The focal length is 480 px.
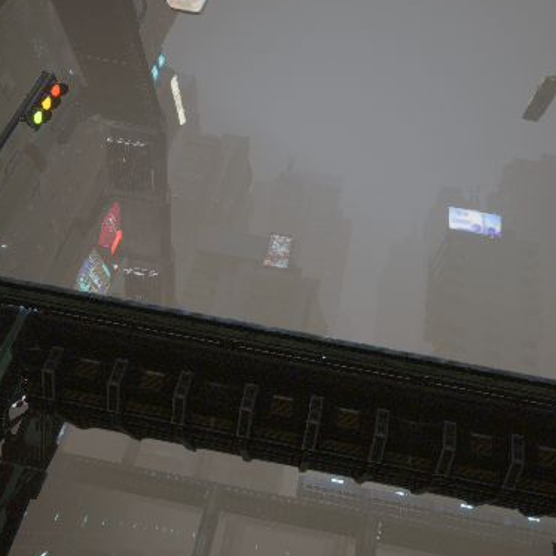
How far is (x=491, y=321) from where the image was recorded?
7591 cm

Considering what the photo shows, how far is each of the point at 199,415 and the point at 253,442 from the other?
4.05ft

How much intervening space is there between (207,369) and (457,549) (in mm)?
38969

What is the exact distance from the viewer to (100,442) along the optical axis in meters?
77.9

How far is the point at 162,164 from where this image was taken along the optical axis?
4566 centimetres

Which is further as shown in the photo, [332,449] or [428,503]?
[428,503]

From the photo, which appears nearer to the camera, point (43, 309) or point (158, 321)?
point (158, 321)

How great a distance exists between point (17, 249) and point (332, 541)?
190 ft

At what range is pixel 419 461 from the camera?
9110 mm

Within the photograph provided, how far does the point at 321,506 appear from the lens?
133 ft

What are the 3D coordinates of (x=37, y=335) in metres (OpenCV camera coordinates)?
(-4.89, 1.21, 10.21)

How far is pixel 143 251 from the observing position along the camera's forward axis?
51.4 metres

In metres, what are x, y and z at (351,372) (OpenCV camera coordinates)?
(1.69, 2.13, 10.48)

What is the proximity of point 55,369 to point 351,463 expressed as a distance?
622 cm

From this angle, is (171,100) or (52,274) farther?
(171,100)

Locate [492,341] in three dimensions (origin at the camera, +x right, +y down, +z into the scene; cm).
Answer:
(3525, 1042, 7465)

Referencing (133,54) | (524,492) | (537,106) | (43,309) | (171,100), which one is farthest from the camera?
(171,100)

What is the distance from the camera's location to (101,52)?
123 feet

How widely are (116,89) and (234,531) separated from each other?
51.3 m

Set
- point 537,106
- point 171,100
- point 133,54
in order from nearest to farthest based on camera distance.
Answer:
point 133,54
point 537,106
point 171,100

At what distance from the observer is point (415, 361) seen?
9162 millimetres

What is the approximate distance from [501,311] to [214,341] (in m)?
77.0

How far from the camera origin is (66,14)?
35391 mm
